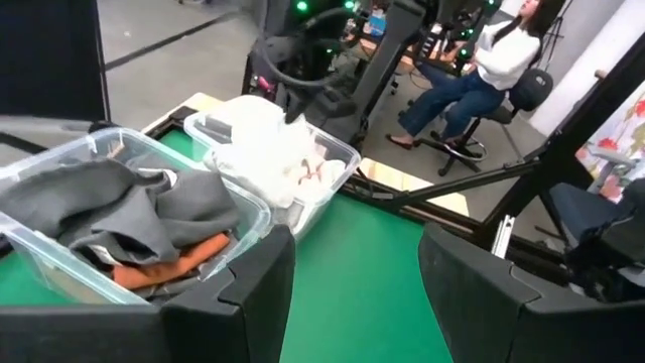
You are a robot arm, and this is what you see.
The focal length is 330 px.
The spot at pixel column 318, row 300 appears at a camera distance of 51.2 cm.
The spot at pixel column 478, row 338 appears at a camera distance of 7.1 cm.
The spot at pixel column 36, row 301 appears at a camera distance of 38.1 cm.
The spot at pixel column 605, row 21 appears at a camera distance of 370.5 cm.
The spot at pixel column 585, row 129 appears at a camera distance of 53.6 cm.
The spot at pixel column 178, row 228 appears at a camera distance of 34.1 cm.
